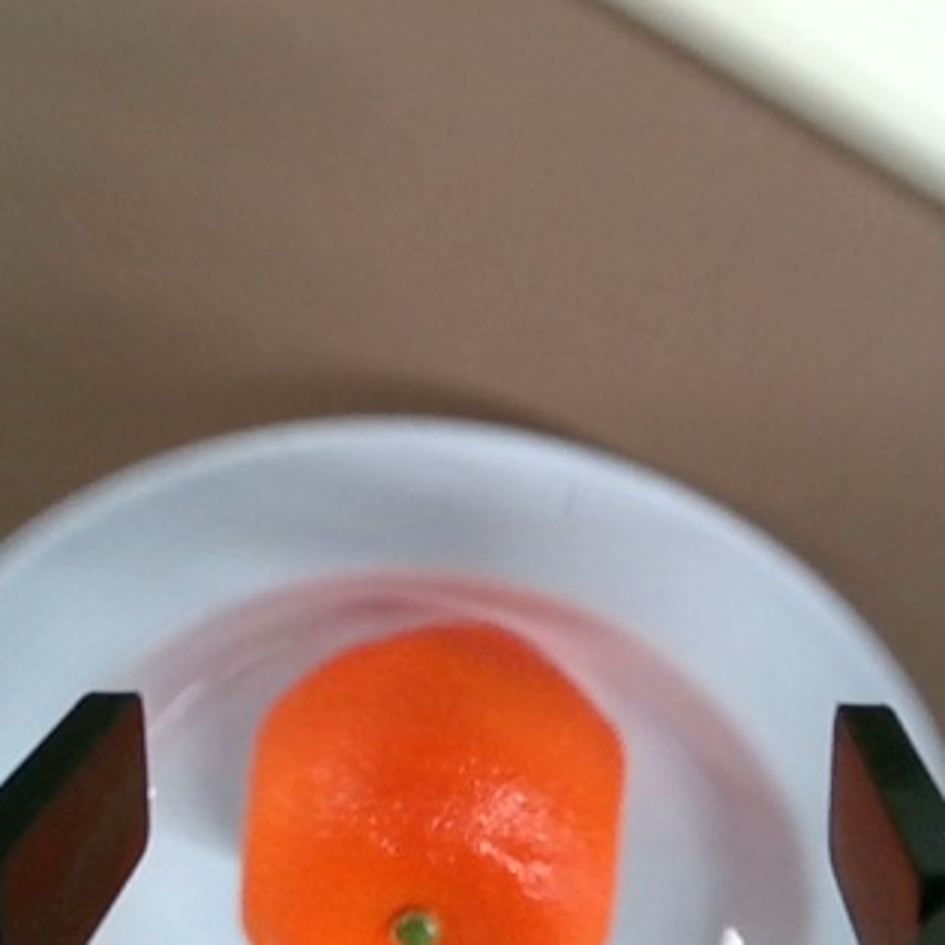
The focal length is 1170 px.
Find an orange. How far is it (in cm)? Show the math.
Pixel: (433, 826)
Edge pixels: (247, 826), (622, 826)
Size in pixels = 622 - 247 = 375 px
Physical size ≈ 6.7 cm
Distance = focal length × physical size / size in pixels = 1170 × 6.7 / 375 = 20.9 cm
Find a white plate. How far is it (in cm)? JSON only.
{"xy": [586, 523], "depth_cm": 21.7}
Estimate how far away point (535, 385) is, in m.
0.235
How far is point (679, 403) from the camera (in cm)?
23.6
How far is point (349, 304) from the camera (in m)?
0.231
